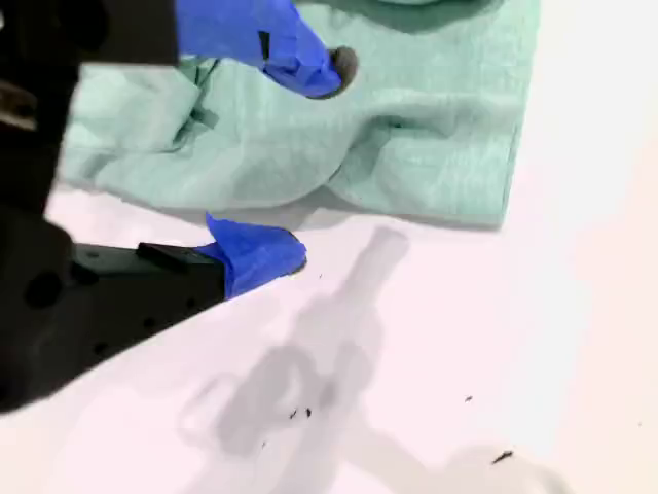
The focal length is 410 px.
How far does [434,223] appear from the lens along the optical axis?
17.9 cm

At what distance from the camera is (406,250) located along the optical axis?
0.183 meters

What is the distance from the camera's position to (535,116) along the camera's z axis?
0.168 meters

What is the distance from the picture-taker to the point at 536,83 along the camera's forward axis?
0.169 meters

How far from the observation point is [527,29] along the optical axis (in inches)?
6.50
